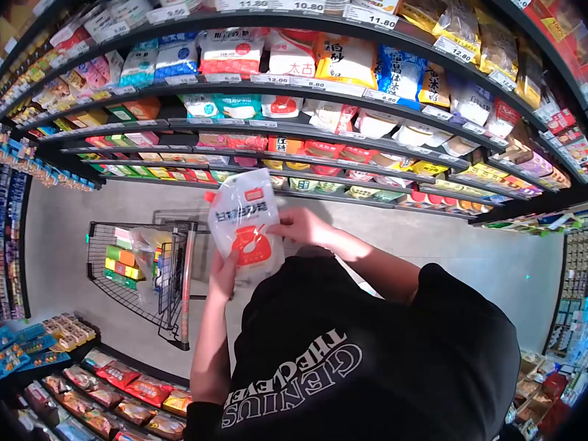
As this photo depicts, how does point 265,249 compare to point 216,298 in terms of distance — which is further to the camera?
point 265,249

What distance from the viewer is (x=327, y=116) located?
25.19 inches

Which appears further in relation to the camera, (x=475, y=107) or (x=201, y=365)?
(x=475, y=107)

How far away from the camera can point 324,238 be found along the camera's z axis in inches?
17.28

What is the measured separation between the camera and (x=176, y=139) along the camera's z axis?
0.93 m

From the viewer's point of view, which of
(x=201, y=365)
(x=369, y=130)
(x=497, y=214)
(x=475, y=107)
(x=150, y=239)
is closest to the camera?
(x=201, y=365)

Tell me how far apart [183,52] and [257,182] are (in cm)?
41.8

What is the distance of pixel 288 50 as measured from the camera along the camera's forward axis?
16.18 inches

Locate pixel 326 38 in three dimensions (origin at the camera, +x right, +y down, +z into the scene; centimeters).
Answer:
(7.9, -42.3, 39.6)

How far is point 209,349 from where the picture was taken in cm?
39.1

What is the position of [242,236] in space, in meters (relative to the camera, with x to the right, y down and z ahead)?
(-0.106, 0.033, 0.458)

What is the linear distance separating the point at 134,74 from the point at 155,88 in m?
0.10

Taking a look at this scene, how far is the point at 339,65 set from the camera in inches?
16.23

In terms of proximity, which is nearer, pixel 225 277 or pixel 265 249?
pixel 225 277

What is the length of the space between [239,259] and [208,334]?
17.7cm

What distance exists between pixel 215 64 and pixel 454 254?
1.74 meters

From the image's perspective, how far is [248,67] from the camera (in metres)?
0.42

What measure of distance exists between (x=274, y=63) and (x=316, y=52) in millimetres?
106

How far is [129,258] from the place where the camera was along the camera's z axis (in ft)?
3.09

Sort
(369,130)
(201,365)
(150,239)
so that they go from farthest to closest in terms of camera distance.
1. (150,239)
2. (369,130)
3. (201,365)

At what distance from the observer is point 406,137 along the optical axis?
0.67 metres

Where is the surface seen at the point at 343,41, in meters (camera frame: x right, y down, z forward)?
(0.119, -0.415, 0.396)

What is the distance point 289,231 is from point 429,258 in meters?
1.35
